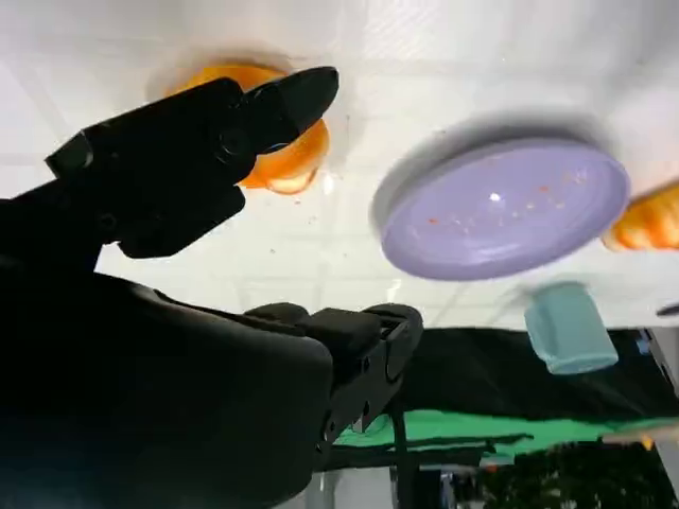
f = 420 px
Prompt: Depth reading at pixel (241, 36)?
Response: Approx. 21 centimetres.

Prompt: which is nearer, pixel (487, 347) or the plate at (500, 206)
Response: The plate at (500, 206).

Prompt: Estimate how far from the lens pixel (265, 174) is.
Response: Approx. 26 centimetres.

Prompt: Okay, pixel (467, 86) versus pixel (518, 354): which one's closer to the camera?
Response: Pixel (467, 86).

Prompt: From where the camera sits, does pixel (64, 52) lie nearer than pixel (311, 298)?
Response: Yes.

